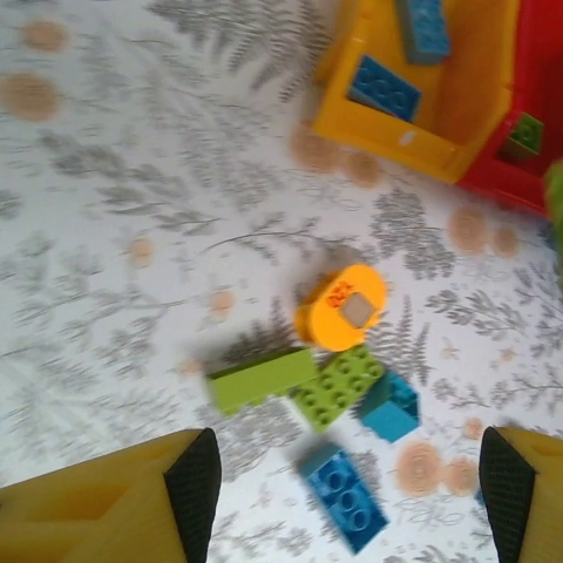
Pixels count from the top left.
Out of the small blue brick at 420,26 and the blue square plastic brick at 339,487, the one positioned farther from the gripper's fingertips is the small blue brick.
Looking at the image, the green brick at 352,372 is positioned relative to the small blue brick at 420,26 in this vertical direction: down.
